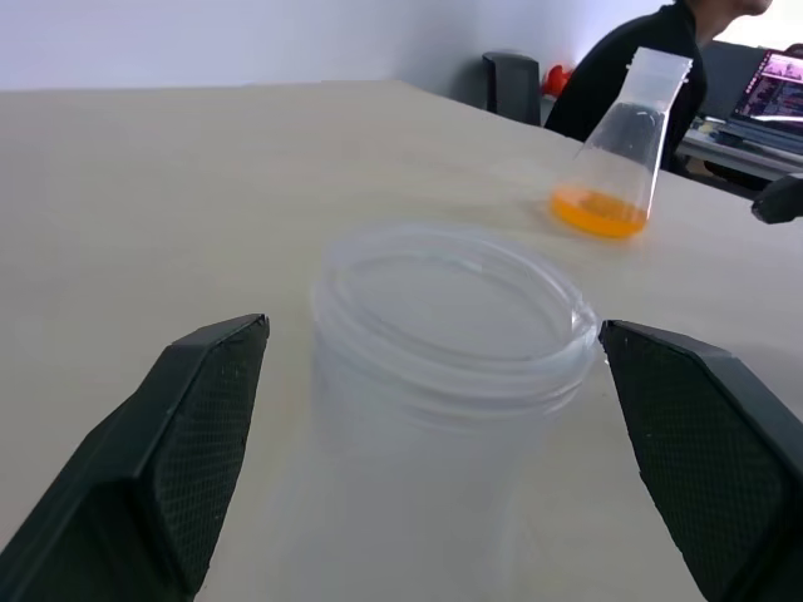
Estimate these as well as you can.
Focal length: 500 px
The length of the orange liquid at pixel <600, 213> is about 8.7 centimeters.
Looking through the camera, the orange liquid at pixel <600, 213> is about 43.7 centimeters away.
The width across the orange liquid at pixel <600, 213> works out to 3.6 centimeters.
